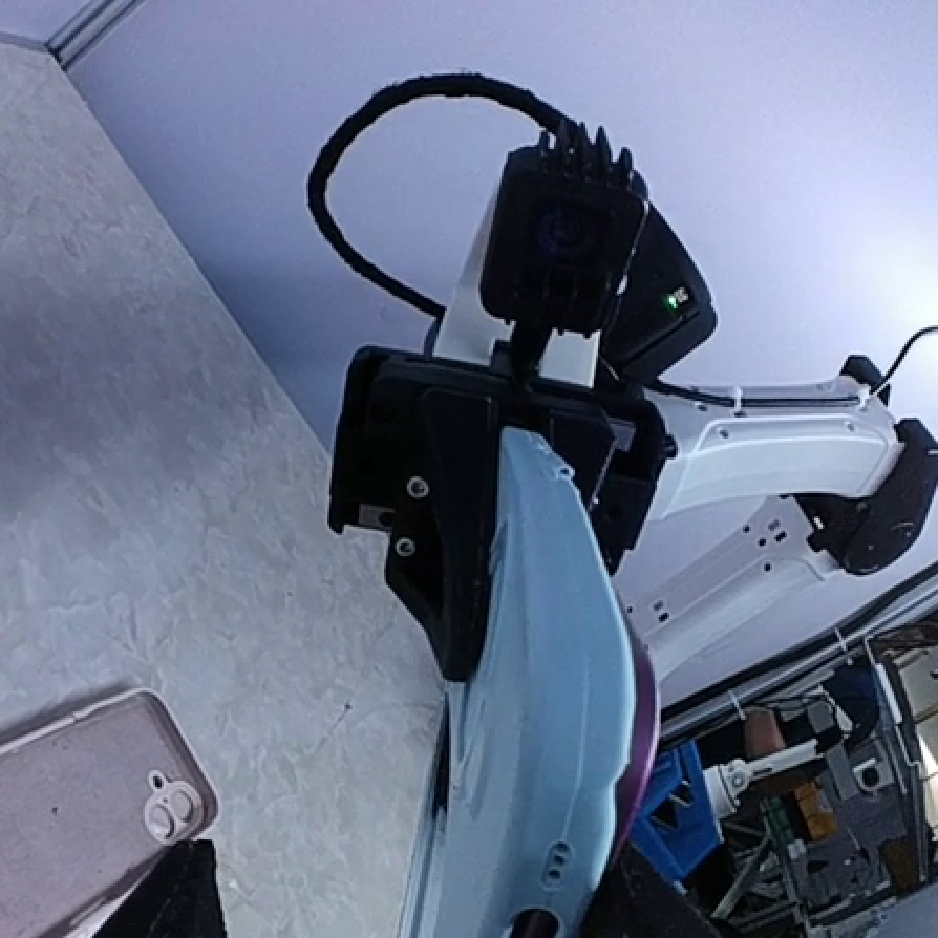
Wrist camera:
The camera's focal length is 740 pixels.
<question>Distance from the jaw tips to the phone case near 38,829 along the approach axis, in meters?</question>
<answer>0.103 m.</answer>
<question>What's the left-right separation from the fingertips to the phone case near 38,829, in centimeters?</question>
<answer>13.4 cm to the left.</answer>
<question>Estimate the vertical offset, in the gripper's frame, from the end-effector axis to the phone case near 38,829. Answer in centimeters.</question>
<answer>13.2 cm down.</answer>
